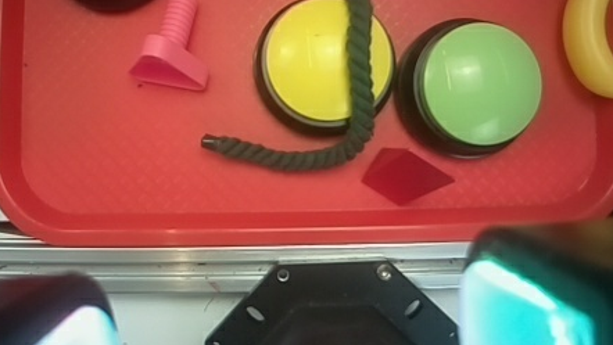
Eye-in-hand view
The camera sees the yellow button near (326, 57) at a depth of 25.4 cm.
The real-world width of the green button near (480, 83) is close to 7.3 cm.
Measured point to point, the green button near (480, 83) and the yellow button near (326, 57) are 9.0 cm apart.
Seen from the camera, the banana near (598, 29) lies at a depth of 28.6 cm.
